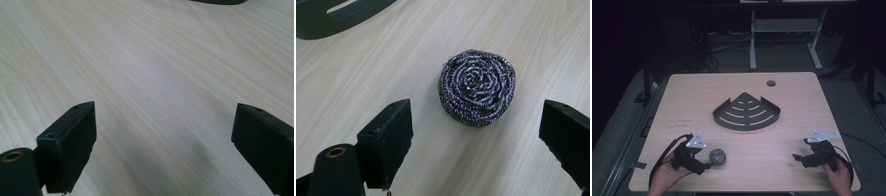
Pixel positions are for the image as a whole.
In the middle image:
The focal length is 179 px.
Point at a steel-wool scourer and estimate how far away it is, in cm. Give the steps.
Pixel: (476, 87)
Endpoints: (440, 76), (511, 99)
Span in pixels = sqrt((511 - 440)^2 + (99 - 76)^2) = 75 px
Real span ≈ 5.4 cm
Distance = focal length * real span / span in pixels = 179 * 5.4 / 75 = 12.9 cm
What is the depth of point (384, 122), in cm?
7.3
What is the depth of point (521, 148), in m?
0.150
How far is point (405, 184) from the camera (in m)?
0.141
